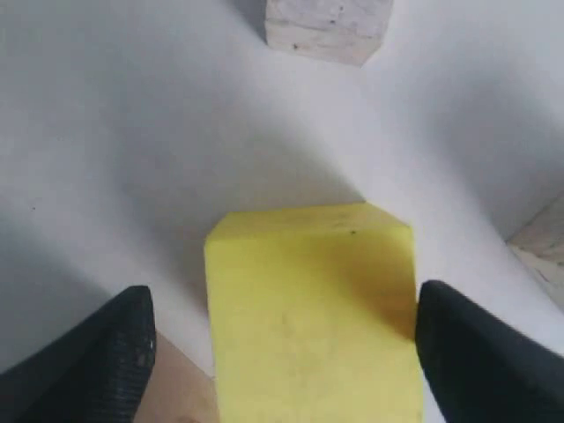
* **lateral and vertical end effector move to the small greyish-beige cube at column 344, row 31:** 18 mm to the right, 74 mm up
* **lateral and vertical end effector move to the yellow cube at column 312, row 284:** 7 mm to the right, 8 mm up
